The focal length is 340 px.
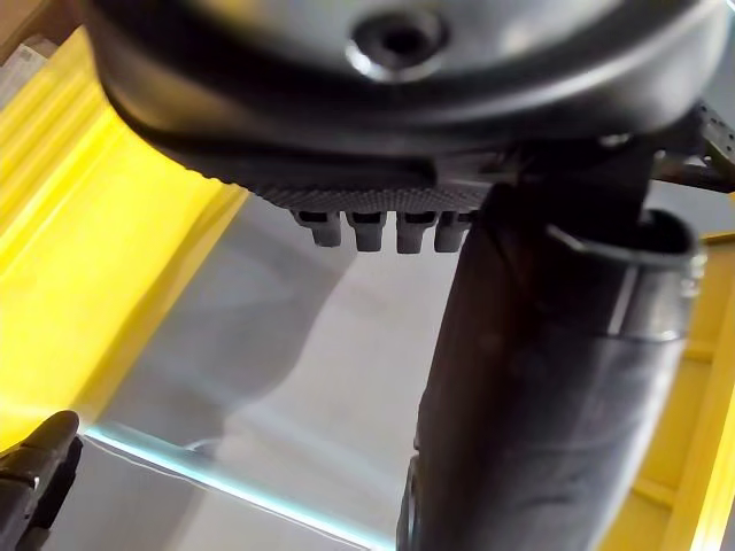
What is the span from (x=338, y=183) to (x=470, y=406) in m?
0.044

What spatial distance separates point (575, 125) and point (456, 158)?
16mm

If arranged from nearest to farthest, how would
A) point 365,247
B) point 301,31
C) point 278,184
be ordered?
point 301,31 → point 278,184 → point 365,247

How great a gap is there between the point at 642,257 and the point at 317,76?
0.046 m

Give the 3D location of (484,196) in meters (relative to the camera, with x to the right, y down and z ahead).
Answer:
(0.018, -0.018, 0.062)

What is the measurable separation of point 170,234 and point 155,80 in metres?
0.211

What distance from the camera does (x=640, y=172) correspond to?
47mm

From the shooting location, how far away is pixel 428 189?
0.062 meters

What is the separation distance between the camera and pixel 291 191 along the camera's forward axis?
0.066m

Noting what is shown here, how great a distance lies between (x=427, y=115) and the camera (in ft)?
0.152

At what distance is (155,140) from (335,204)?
34 mm

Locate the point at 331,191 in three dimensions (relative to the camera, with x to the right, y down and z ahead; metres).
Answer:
(-0.010, -0.020, 0.065)

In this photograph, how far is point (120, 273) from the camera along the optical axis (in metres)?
0.205

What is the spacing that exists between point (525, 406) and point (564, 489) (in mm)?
16

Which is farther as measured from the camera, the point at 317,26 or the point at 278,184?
the point at 278,184

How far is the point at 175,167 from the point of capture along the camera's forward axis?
0.218m

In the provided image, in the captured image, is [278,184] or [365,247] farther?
[365,247]

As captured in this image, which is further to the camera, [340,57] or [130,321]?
[130,321]

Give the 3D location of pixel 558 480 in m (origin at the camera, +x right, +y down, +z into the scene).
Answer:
(0.026, 0.028, 0.053)

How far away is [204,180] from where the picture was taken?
246 millimetres

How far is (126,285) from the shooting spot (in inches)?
8.25

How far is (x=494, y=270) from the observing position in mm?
51

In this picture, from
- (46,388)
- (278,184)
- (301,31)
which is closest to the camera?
(301,31)
